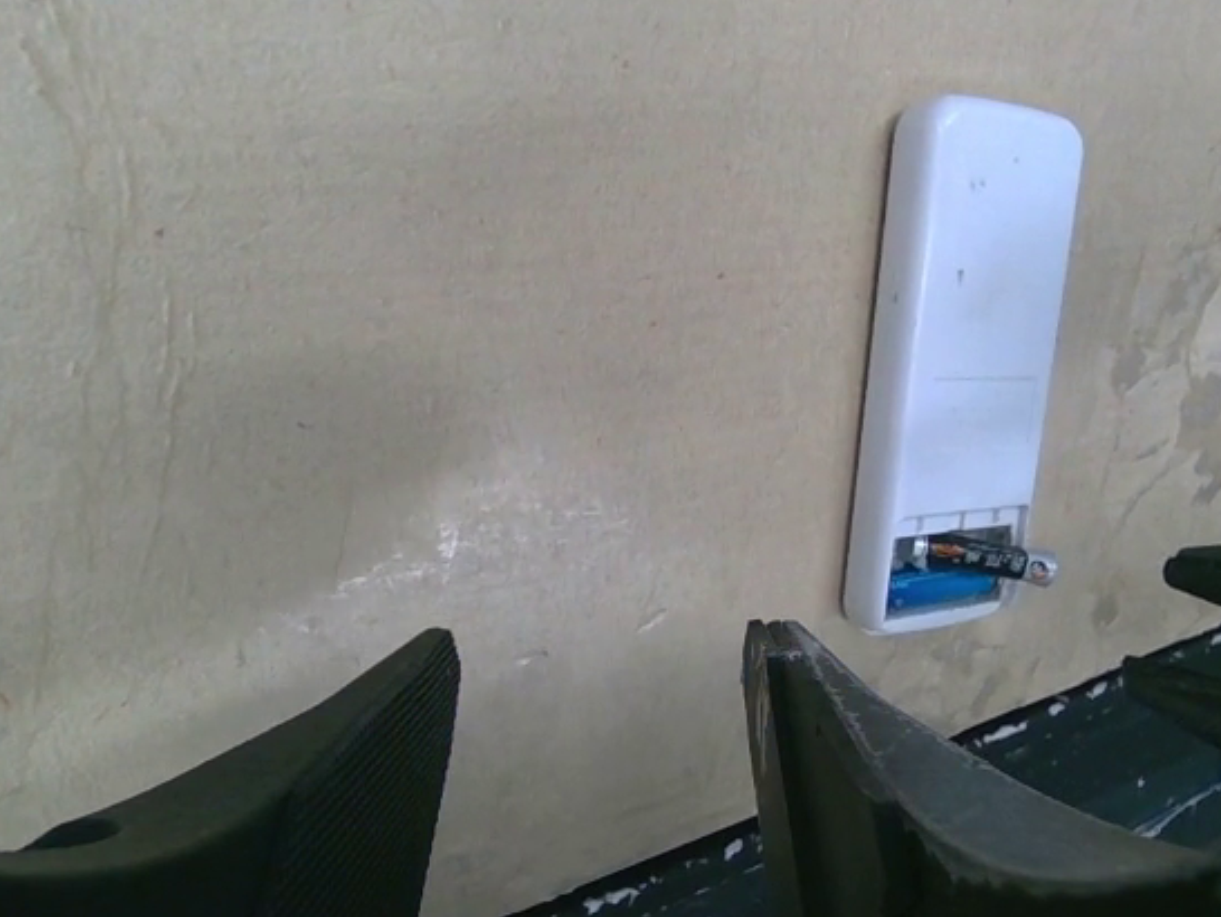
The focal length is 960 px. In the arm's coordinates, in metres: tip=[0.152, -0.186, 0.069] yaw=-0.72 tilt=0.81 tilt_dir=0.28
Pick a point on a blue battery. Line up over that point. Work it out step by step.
Blue battery: at (917, 587)
Going straight down, the gripper lands at: (479, 546)
Gap right in the image ≈ 0.114 m
Gap up in the image ≈ -0.022 m
Image right, in the arm's axes = (cos(yaw), sin(yaw)) = (cos(-0.72), sin(-0.72)) = (0.752, -0.659)
Image up, in the arm's axes = (-sin(yaw), cos(yaw)) = (0.659, 0.752)
Move = gap right · image right + gap up · image up = 0.114 · (0.752, -0.659) + (-0.022) · (0.659, 0.752) = (0.071, -0.092) m
Goal = tip + move = (0.152, -0.186) + (0.071, -0.092) = (0.223, -0.278) m
Length of the move = √(0.071² + (-0.092)²) = 0.116 m
Lined up before the move (within 0.02 m)? 0.116 ≥ 0.02, so no
